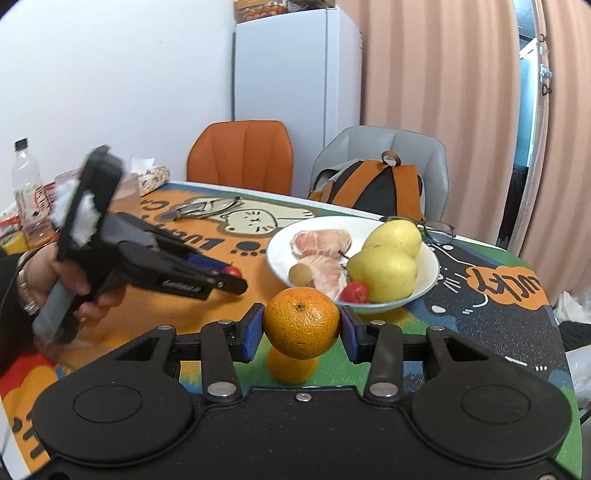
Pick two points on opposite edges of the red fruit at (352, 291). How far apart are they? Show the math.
Actual size ≈ 2.6 cm
Opposite edges: (341, 291), (368, 293)
Size in pixels = √((368 - 341)² + (293 - 291)²) = 27 px
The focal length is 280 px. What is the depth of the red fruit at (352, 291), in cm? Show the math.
Distance = focal length · actual size / size in pixels = 280 · 2.6 / 27 = 27.0 cm
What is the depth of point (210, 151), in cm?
112.5
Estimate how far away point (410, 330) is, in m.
0.255
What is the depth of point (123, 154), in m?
0.802
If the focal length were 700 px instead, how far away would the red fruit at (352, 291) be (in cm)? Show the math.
Distance = focal length · actual size / size in pixels = 700 · 2.6 / 27 = 67.4 cm
